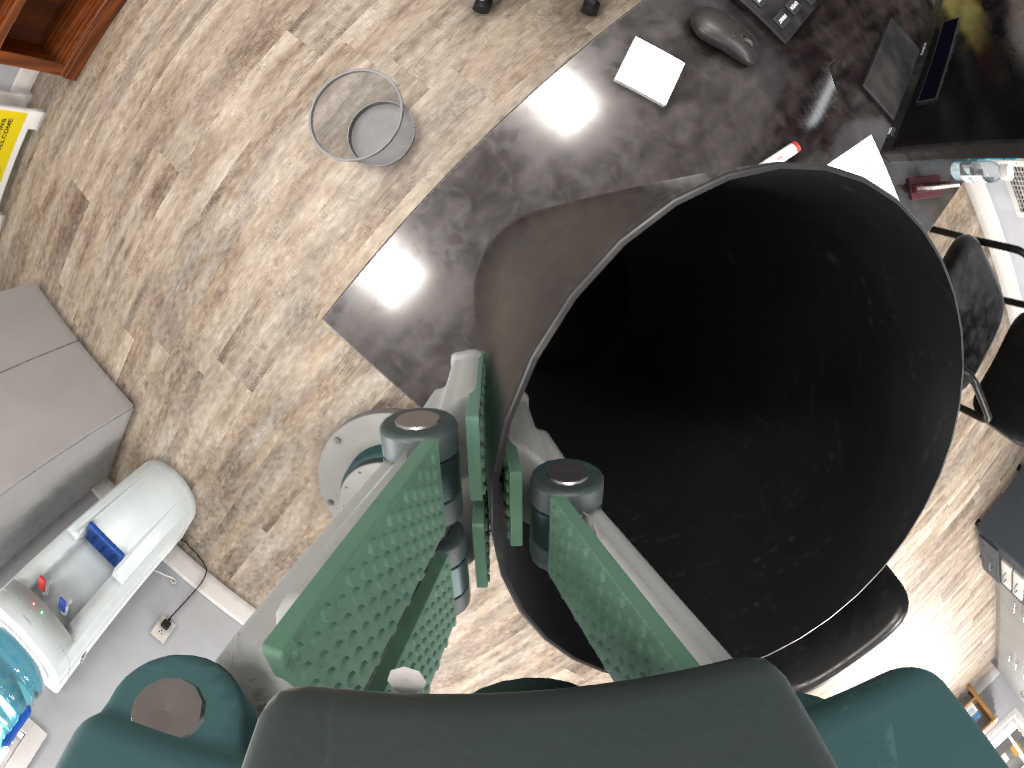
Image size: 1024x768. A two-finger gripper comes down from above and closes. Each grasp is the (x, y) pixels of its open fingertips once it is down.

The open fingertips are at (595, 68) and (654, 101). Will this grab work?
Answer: No

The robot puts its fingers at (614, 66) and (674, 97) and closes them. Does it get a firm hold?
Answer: Yes

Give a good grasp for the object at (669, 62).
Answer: [[620, 55], [679, 87]]

